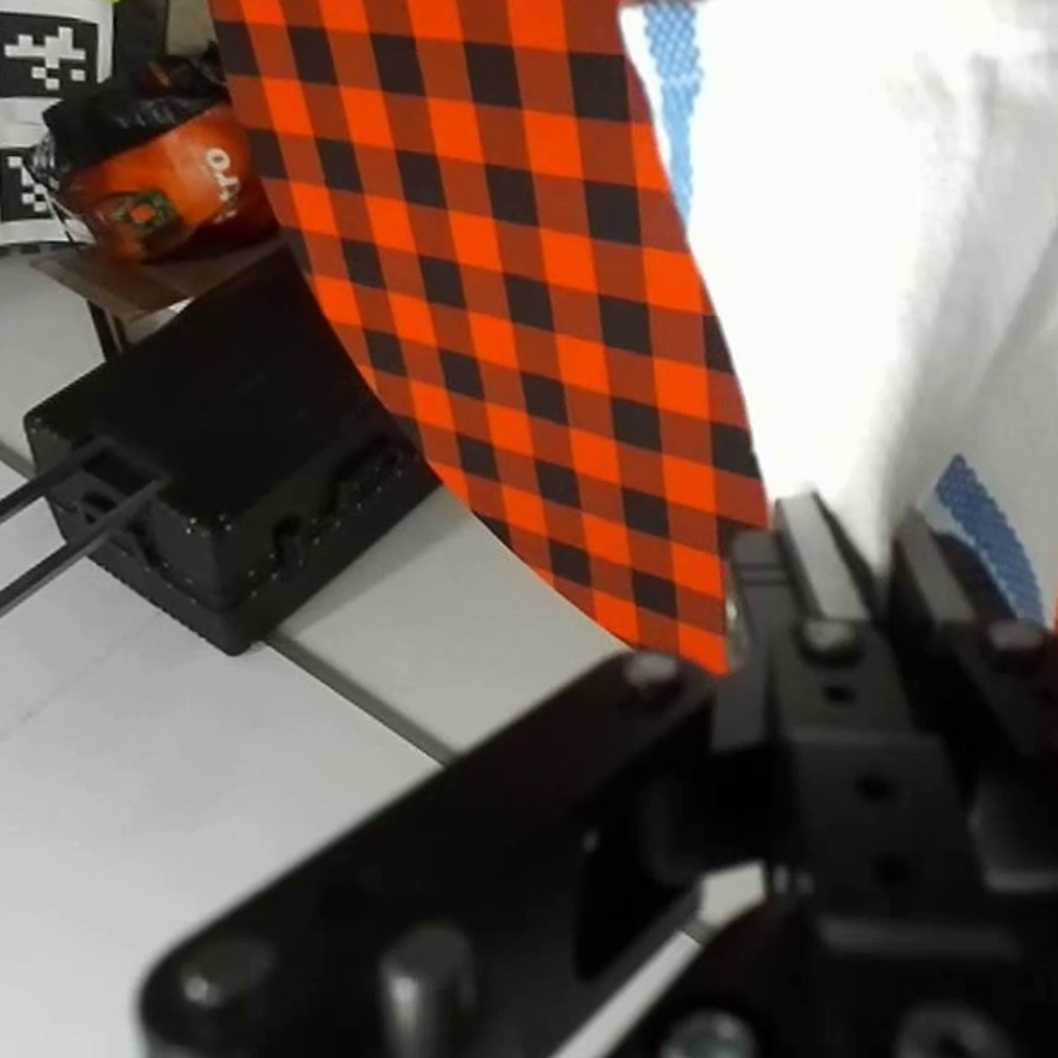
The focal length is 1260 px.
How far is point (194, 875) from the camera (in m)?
1.61
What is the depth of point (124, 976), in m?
1.52
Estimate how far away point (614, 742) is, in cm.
11.0
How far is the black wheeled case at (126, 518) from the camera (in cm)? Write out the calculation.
Actual size ≈ 41.7 cm
Opposite edges: (48, 400), (206, 639)
Size in the image = √((206 - 48)² + (639 - 400)²) = 287 px
Distance from the camera = focal length × actual size / size in the image = 1260 × 41.7 / 287 = 183.1 cm
